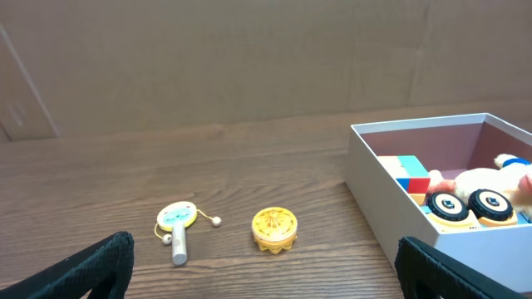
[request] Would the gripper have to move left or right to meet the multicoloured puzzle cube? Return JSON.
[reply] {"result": "right"}
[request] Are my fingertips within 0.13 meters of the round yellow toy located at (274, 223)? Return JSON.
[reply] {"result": false}
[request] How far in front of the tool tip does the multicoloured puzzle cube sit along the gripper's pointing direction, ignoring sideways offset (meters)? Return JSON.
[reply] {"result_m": 0.223}
